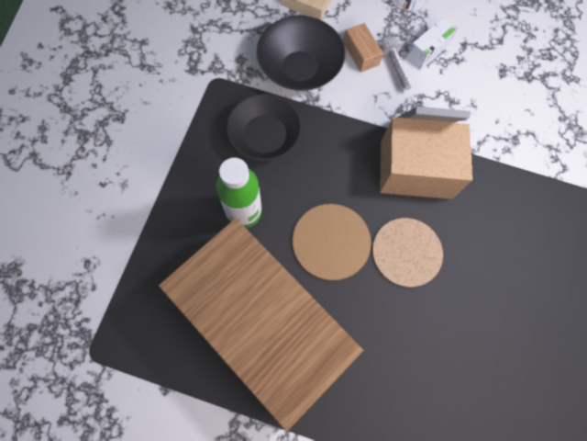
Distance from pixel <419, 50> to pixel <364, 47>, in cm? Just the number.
8
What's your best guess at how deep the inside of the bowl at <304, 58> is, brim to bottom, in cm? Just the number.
3
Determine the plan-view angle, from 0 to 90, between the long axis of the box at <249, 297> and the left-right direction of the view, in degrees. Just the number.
46
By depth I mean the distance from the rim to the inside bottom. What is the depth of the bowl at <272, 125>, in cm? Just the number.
2
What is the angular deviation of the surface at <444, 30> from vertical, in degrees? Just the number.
89
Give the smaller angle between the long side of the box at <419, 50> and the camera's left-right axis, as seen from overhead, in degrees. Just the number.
44
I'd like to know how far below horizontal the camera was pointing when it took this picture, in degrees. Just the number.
72
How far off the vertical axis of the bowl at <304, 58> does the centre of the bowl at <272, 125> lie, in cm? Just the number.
13
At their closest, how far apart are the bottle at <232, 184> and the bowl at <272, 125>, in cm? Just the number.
4
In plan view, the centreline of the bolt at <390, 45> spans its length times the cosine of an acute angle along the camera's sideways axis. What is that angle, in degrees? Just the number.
74
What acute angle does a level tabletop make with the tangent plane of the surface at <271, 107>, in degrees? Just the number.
47
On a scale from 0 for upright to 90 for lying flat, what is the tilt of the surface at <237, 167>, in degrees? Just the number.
90
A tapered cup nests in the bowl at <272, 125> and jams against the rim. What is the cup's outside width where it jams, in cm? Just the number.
10
